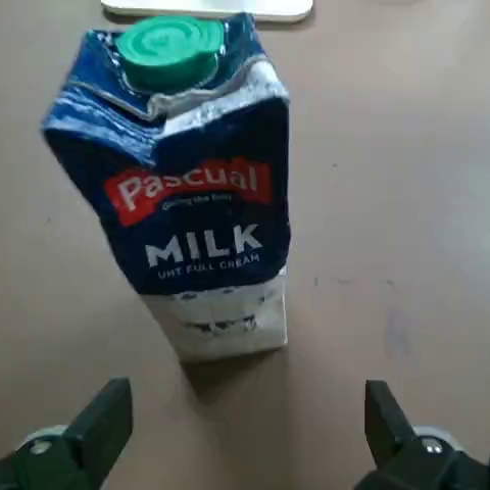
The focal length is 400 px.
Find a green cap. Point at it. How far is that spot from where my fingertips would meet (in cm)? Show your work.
Where the fingertips would meet: pixel (252, 385), depth ≈ 15.6 cm
Green cap: pixel (166, 51), depth ≈ 12.5 cm
Forward = object depth - fingertip depth = 12.5 - 15.6 = -3.1 cm
Right of the fingertips ≈ -2.6 cm
Down from the fingertips ≈ -11.7 cm
Total distance = √(forward² + right² + down²) = √((-3.1)² + (-2.6)² + (-11.7)²) = 12.4 cm
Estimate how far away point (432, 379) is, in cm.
26.1
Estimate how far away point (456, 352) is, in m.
0.272
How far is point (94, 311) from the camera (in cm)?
27.8
